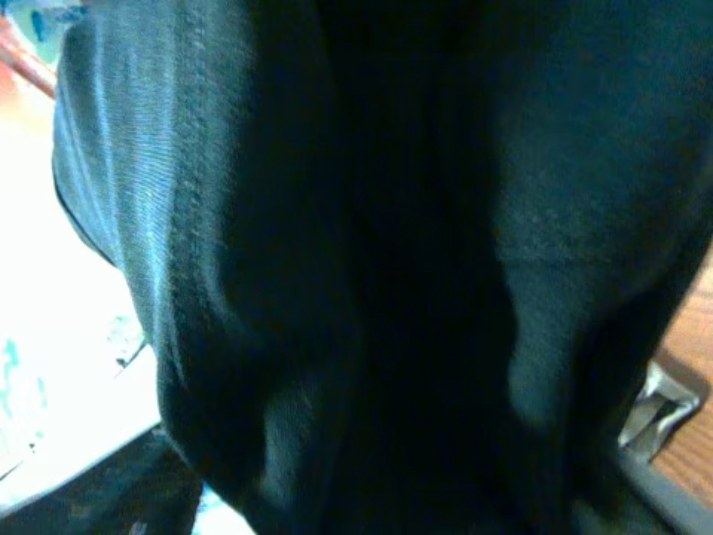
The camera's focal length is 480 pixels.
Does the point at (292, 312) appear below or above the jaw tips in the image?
above
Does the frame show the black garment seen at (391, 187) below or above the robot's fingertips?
above
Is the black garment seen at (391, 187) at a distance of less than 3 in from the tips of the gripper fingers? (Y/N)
Y
